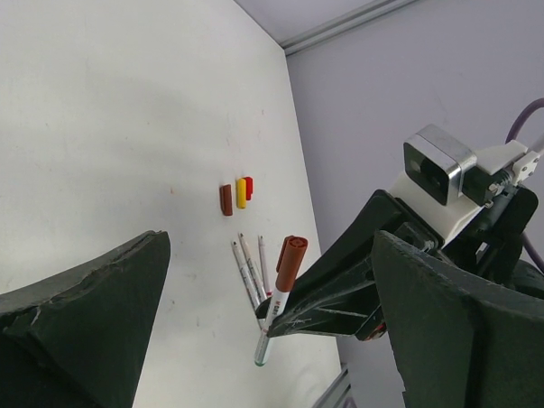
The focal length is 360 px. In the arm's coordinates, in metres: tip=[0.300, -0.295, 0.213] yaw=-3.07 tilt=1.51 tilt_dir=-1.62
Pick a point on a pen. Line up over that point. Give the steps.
Pen: at (295, 245)
Where the gripper would land: (12, 295)
Offset right in the picture ≈ 0.045 m
Offset up in the picture ≈ 0.017 m
Picture right, in the arm's axes = (cos(yaw), sin(yaw)) = (cos(-3.07), sin(-3.07)) = (-0.997, -0.072)
Picture up, in the arm's axes = (-sin(yaw), cos(yaw)) = (0.072, -0.997)
Move = offset right × picture right + offset up × picture up = 0.045 × (-0.997, -0.072) + 0.017 × (0.072, -0.997) = (-0.044, -0.020) m
Target = tip + move = (0.300, -0.295) + (-0.044, -0.020) = (0.256, -0.315) m
Length of the move = √((-0.044)² + (-0.020)²) = 0.048 m
Lined up before moving (within 0.02 m)? 0.048 ≥ 0.02, so no
